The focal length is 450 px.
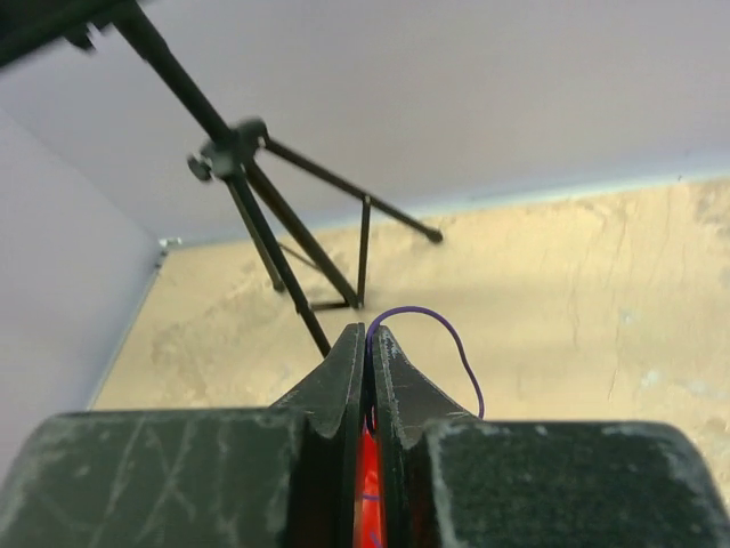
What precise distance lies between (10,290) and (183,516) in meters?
0.845

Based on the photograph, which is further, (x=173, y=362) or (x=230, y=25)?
(x=173, y=362)

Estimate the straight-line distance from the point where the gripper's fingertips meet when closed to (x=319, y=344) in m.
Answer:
0.330

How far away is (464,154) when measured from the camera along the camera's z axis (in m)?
0.603

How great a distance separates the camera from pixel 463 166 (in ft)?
2.034

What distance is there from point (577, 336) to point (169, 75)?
17.93 inches

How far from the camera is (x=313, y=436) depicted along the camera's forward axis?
1.55 inches

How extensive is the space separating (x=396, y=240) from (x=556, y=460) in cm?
63.4

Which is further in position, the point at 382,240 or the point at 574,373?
the point at 382,240

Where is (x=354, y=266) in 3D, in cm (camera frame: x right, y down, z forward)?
(-2.9, -2.1, 66.5)

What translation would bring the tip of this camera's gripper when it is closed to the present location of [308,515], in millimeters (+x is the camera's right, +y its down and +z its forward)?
(-5, 6, -104)

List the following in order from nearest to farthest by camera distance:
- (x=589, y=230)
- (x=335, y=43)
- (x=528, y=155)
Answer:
(x=335, y=43), (x=589, y=230), (x=528, y=155)

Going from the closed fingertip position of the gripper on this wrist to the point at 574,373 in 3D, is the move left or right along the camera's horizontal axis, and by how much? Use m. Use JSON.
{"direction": "right", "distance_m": 0.209}

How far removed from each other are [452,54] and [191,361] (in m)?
0.557

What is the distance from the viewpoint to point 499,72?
50.4 cm

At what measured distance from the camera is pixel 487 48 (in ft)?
1.591

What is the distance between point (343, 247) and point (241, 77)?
0.895ft

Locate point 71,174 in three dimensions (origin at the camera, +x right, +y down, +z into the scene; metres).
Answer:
(-0.528, -0.186, 0.774)

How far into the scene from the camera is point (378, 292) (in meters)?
0.621

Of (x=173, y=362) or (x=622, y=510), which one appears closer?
(x=622, y=510)

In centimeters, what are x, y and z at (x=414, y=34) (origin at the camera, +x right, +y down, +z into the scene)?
(4.4, -26.9, 48.7)

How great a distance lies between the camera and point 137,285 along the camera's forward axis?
2.878 feet

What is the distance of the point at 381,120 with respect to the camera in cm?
58.5

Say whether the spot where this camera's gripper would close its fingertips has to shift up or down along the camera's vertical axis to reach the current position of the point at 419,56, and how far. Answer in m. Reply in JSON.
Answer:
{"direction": "up", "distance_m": 0.273}

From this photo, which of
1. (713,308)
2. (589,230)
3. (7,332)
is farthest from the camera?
(7,332)

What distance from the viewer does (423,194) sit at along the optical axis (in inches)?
26.55

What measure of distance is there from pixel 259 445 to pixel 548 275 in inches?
21.60
